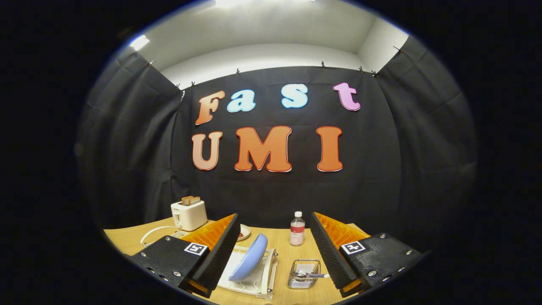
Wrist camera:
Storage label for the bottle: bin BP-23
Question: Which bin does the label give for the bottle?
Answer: The bottle goes in bin BP-23.

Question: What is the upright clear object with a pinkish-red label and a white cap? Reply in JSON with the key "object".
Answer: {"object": "bottle"}

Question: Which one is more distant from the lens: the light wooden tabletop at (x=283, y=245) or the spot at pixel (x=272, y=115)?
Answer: the spot at pixel (x=272, y=115)

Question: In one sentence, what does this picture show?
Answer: A fisheye view shows a two-jawed gripper over a wooden table with a toaster, a bottle and other small items, in front of a black curtain with colorful letters.

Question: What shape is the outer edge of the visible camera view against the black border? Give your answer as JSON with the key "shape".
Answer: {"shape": "round"}

